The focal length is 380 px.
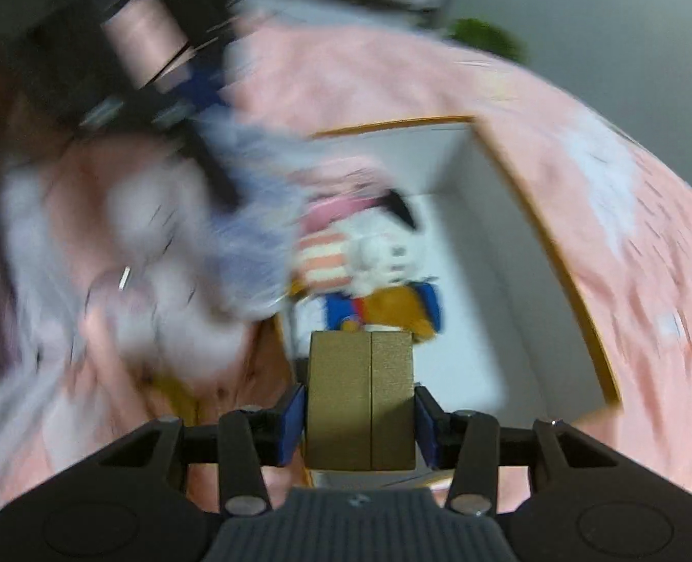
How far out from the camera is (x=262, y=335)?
355 millimetres

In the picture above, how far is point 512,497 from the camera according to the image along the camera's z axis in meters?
0.29

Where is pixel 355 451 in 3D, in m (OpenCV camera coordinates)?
(0.003, 0.061, 0.128)

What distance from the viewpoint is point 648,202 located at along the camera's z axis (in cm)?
46.6

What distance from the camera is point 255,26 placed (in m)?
0.42

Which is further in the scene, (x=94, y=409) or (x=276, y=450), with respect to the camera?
(x=94, y=409)

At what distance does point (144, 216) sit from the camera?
307 millimetres

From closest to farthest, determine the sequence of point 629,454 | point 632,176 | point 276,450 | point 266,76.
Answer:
1. point 276,450
2. point 629,454
3. point 266,76
4. point 632,176

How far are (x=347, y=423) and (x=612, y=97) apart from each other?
5.437ft

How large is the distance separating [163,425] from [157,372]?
26.5 cm

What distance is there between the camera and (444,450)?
0.10m

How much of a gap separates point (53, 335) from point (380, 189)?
0.33 metres

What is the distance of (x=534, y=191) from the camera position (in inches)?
16.22

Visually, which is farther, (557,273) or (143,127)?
(557,273)

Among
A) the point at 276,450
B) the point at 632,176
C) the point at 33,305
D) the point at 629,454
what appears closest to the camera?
the point at 276,450

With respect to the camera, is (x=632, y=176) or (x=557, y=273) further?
(x=632, y=176)

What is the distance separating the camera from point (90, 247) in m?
0.30

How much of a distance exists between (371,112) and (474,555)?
423mm

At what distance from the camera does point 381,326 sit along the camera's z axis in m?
0.30

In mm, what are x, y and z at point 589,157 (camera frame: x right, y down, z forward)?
(349, -184, 453)

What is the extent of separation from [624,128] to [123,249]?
1789 millimetres

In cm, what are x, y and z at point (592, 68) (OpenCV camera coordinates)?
(90.9, -82.0, 105.3)

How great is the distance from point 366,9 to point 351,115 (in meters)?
0.47
